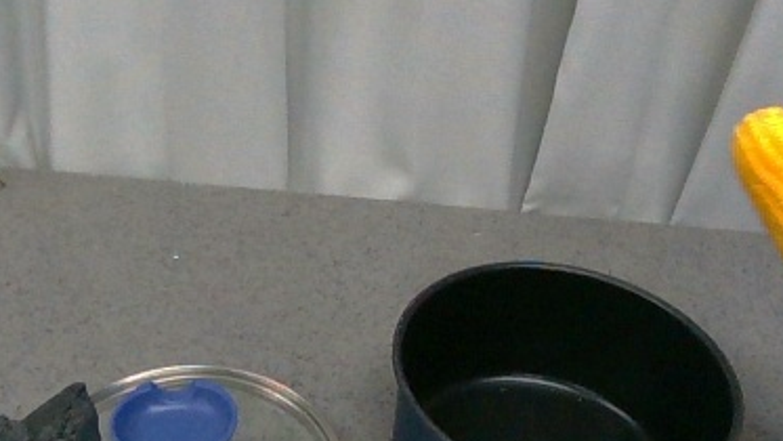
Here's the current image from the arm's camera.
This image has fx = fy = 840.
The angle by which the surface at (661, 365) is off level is 86 deg.
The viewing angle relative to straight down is 60 deg.
